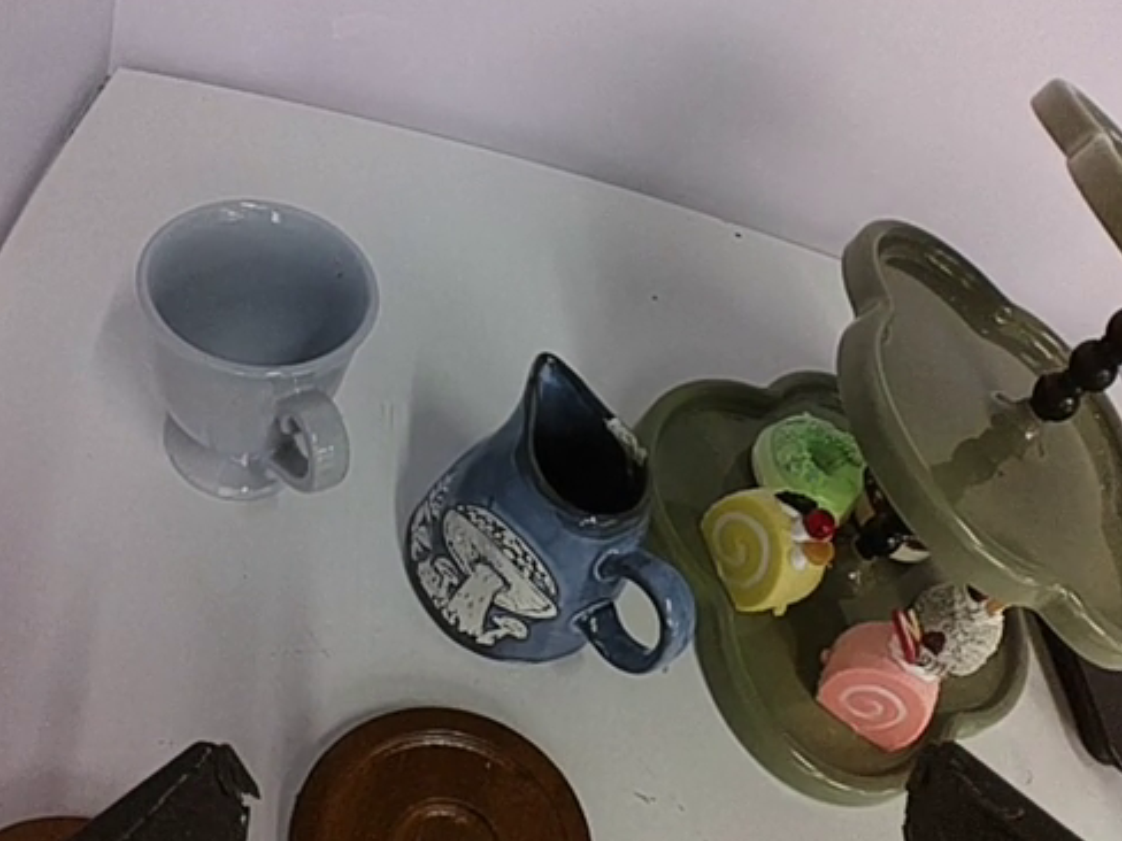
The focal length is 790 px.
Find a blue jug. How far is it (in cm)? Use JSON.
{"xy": [534, 536], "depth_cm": 26.9}
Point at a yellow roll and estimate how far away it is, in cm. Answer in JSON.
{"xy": [764, 550], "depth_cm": 35.4}
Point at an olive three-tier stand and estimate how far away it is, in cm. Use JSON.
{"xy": [971, 435], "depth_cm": 30.9}
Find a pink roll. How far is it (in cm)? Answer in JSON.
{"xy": [879, 690], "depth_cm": 32.5}
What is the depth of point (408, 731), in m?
0.263
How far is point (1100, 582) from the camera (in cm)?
28.5
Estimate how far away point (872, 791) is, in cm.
31.8
